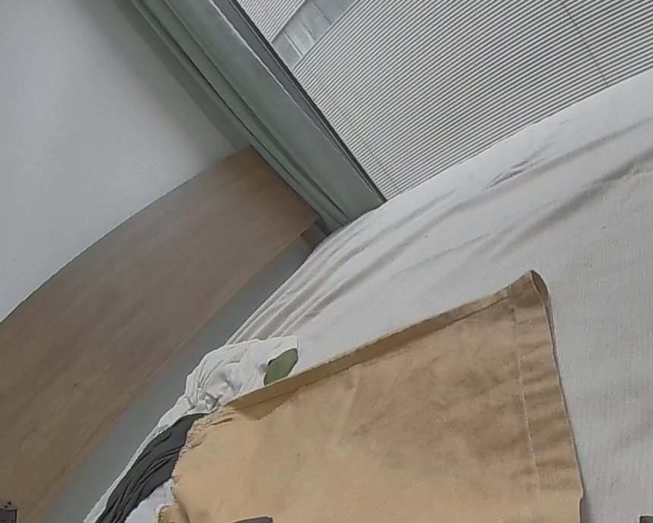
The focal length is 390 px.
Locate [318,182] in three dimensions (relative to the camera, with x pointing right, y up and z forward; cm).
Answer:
(-3.3, 28.6, 146.2)

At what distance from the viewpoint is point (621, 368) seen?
6.02 inches

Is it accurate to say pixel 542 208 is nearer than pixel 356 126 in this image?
Yes

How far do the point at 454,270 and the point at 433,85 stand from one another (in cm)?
95.6

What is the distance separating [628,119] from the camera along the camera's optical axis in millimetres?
443

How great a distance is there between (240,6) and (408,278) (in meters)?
1.419

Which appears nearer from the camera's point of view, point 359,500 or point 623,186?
point 359,500

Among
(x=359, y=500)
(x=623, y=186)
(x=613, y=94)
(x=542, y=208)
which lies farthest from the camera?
(x=613, y=94)

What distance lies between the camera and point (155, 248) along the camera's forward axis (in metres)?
1.218

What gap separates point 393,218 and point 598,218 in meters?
0.709

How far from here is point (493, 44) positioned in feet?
3.278

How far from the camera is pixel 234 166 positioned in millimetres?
1484

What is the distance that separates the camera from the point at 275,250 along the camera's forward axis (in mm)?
1436

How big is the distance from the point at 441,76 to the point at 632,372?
1191mm

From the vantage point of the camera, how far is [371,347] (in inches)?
14.56

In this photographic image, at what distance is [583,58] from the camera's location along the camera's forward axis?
86.3 cm

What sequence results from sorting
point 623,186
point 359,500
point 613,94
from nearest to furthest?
point 359,500
point 623,186
point 613,94

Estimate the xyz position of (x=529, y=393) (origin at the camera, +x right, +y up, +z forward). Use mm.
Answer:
(108, -71, 185)

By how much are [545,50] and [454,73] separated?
282 mm

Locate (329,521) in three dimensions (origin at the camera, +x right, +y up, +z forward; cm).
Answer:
(-0.6, -14.4, 19.6)

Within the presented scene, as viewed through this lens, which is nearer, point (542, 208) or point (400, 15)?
point (542, 208)

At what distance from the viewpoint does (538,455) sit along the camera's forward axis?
0.147 m

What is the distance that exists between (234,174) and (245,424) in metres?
1.150
